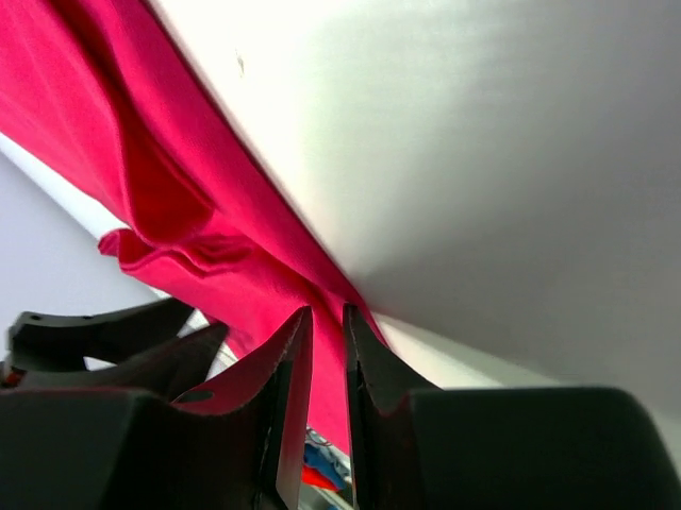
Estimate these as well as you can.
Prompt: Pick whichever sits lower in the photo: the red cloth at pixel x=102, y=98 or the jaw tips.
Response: the jaw tips

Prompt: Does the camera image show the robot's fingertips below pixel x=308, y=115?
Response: yes

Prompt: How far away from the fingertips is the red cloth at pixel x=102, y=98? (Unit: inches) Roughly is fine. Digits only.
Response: 4

